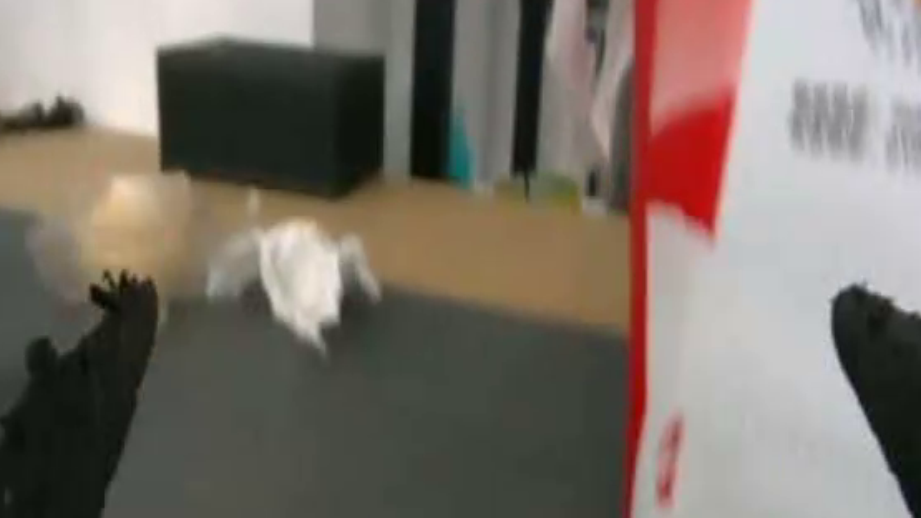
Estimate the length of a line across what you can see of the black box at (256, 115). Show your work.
True size ≈ 22.2 cm
Opposite edges: (160, 106), (381, 127)
Size in pixels = √((381 − 160)² + (127 − 106)²) = 222 px
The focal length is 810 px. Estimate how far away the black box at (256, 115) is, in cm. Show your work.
Depth = focal length × true size / size in pixels = 810 × 22.2 / 222 = 81.0 cm
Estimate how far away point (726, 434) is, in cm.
23.0
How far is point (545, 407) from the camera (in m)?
0.453
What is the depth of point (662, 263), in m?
0.251
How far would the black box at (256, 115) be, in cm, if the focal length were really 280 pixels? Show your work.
Depth = focal length × true size / size in pixels = 280 × 22.2 / 222 = 28.0 cm
